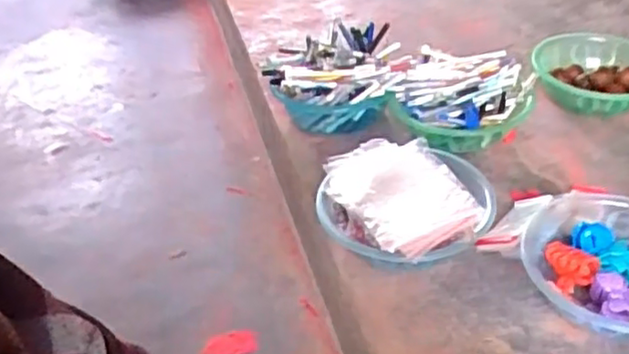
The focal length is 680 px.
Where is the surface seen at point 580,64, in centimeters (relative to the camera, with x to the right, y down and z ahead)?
(48.0, -20.2, 120.5)

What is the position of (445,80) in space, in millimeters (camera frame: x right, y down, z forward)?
(208, -149, 1064)

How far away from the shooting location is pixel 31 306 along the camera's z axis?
275 mm

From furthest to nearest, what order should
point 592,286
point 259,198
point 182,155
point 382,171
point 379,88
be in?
1. point 182,155
2. point 259,198
3. point 379,88
4. point 382,171
5. point 592,286

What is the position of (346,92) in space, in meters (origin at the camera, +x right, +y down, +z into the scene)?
(0.054, -0.133, 1.094)

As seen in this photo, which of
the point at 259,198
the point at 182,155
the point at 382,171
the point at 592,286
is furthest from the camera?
the point at 182,155

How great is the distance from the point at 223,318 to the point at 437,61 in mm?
562

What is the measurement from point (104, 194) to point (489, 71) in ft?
2.774

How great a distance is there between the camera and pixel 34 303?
277mm

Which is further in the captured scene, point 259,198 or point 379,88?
point 259,198

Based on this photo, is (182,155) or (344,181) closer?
(344,181)

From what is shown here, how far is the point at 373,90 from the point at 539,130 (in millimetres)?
282

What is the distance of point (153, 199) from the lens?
143.0cm

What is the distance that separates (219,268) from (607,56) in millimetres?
784

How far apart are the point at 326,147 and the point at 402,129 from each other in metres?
0.140

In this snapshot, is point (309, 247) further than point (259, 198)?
No

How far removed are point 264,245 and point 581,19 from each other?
2.703 feet

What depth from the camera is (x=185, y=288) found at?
3.996ft

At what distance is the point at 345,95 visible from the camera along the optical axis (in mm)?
1094

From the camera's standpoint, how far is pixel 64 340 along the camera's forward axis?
0.273m

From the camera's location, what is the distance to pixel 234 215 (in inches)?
52.84

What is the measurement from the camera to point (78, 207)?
137.8cm

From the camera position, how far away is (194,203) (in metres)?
1.412
